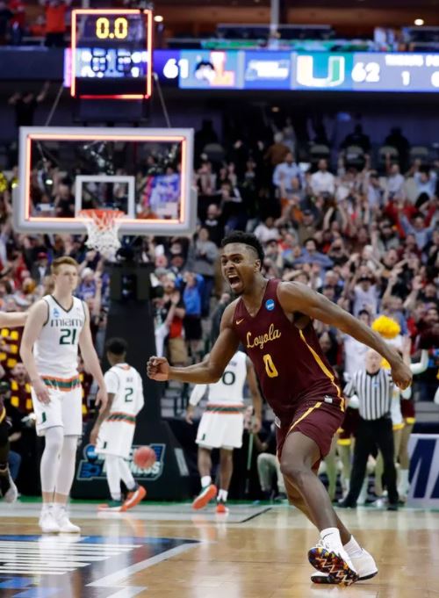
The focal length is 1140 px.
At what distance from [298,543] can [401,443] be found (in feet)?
21.0

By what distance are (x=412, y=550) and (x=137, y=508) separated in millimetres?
5206

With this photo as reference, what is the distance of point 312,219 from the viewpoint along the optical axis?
2255 centimetres

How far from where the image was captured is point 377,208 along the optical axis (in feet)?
75.8

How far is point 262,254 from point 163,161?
324 inches

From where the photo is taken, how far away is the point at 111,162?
50.5 feet

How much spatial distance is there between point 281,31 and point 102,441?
15.2 metres

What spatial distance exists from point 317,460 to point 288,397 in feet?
1.44

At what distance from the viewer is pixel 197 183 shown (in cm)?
2423

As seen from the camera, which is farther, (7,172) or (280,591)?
(7,172)

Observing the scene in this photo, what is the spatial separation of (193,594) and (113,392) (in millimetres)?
7583

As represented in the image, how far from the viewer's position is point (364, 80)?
82.6 feet

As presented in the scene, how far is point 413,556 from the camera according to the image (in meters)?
8.45

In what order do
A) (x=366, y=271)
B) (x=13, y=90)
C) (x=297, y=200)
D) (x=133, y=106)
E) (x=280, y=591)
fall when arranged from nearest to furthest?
(x=280, y=591)
(x=133, y=106)
(x=366, y=271)
(x=297, y=200)
(x=13, y=90)

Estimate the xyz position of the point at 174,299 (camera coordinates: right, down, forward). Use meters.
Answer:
(-0.74, 0.01, 18.64)

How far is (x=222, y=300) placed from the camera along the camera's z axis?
17062mm

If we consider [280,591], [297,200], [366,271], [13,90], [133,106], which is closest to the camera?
[280,591]

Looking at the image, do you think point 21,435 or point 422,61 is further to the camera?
point 422,61

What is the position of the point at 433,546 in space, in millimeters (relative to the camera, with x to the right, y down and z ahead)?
(1746, 2022, 9305)

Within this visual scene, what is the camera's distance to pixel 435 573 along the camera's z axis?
734 cm

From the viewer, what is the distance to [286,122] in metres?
28.5

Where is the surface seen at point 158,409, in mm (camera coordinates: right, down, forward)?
(-817, 1482, 15258)

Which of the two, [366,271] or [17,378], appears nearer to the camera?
[17,378]
